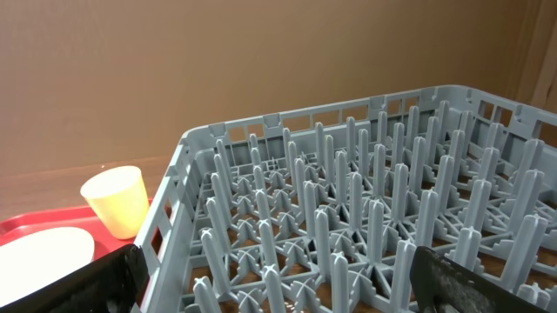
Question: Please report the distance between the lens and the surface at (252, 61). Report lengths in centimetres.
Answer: 57.1 centimetres

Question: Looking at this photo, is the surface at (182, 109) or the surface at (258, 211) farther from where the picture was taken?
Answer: The surface at (182, 109)

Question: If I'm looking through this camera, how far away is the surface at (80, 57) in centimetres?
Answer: 55.5 centimetres

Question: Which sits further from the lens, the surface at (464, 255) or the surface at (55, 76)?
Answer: The surface at (55, 76)

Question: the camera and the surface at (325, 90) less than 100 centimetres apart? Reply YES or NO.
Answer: YES

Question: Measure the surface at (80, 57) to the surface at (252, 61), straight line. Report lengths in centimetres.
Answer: 34.2 centimetres

